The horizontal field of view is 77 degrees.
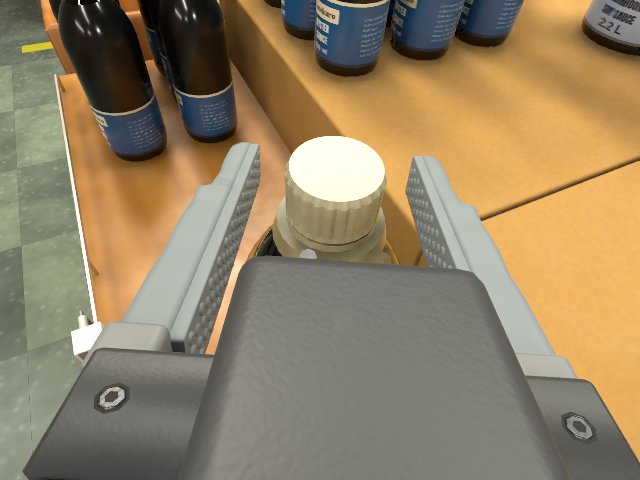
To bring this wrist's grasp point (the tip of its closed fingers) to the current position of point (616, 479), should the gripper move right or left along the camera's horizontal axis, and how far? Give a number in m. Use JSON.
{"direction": "right", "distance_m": 0.033}

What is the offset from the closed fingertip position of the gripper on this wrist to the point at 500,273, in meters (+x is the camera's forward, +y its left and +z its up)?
(-0.063, -0.040, -0.038)

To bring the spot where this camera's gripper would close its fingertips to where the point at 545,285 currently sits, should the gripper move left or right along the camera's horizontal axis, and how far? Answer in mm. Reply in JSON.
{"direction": "right", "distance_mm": 162}

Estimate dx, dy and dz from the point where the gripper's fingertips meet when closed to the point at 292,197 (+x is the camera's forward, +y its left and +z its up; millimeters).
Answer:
(-18, 16, -14)

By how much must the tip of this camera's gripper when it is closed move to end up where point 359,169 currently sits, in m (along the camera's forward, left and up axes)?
(-0.019, -0.008, -0.004)

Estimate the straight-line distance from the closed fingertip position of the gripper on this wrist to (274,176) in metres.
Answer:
0.38

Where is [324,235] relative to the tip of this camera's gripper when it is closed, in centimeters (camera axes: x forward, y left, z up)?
(-1.6, 0.4, -2.8)

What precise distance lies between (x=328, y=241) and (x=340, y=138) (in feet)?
0.13

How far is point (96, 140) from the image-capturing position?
0.56 meters

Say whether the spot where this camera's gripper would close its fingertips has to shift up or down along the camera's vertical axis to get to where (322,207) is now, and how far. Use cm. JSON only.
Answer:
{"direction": "down", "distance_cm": 1.8}

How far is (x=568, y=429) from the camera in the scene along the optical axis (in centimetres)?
5.8

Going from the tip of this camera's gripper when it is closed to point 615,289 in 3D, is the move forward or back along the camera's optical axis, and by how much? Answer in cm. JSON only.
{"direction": "forward", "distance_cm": 13.5}

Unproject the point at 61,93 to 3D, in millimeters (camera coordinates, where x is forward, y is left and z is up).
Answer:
(624, 400, 227)

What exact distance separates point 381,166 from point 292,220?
40 mm

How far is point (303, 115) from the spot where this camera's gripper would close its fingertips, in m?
0.33

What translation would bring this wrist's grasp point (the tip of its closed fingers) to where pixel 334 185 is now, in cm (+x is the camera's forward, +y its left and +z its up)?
(-2.4, 0.1, -1.0)

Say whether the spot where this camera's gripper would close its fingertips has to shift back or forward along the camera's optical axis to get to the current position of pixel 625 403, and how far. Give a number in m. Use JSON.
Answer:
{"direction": "forward", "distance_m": 0.083}

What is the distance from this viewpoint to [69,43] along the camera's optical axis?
0.41 meters

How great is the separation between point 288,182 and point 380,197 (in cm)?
3.4

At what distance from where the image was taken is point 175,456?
0.05 m
